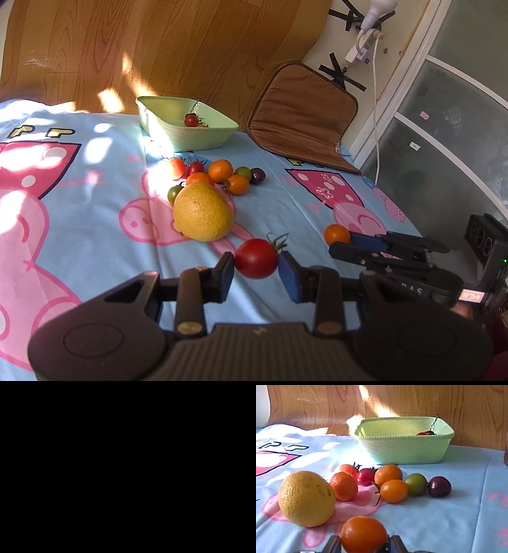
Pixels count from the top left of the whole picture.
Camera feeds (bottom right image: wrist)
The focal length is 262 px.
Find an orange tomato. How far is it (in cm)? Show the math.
Pixel: (364, 537)
Endpoints: (347, 552), (377, 520)
Size in pixels = sqrt((377 - 347)^2 + (552 - 520)^2) = 44 px
Real size: about 2.5 cm
Distance from the camera = focal length * real size / size in pixels = 262 * 2.5 / 44 = 14.9 cm
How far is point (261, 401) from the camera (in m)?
0.806
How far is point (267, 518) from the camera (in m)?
0.317
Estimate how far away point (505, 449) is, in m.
0.488
